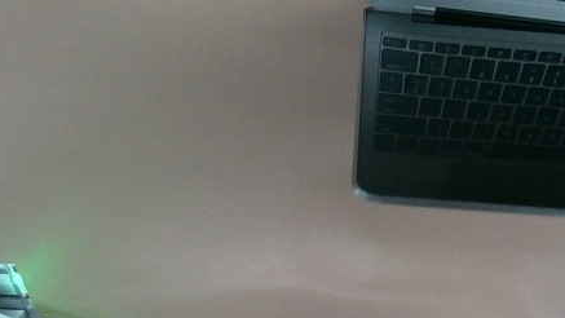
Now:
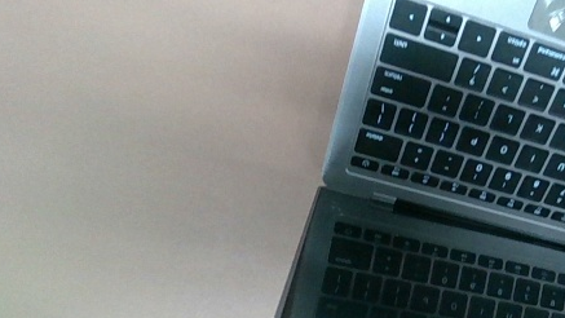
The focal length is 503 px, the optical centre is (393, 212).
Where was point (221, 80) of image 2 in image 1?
out of view
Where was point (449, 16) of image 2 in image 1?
out of view
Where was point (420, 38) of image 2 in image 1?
out of view
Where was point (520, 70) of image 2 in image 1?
out of view
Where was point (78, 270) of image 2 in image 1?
[166, 138]
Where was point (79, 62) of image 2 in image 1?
out of view
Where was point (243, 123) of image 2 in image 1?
out of view
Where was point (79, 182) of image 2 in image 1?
[153, 48]
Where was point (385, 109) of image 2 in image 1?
out of view
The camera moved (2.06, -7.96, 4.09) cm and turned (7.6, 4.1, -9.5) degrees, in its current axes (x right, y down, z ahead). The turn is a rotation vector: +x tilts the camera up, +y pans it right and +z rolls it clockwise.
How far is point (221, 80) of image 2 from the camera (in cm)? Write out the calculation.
Same point in image 1: out of view, so can't triangulate
Depth by eye ~ 28.3 cm
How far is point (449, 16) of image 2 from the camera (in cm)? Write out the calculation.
Same point in image 1: out of view, so can't triangulate
Depth by eye ~ 25.9 cm
